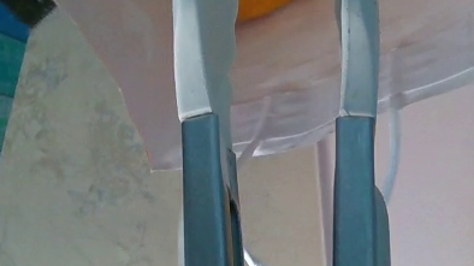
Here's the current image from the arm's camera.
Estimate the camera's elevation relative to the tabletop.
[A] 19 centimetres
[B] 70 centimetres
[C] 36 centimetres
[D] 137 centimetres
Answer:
C
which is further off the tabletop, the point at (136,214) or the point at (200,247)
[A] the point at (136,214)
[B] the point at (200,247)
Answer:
B
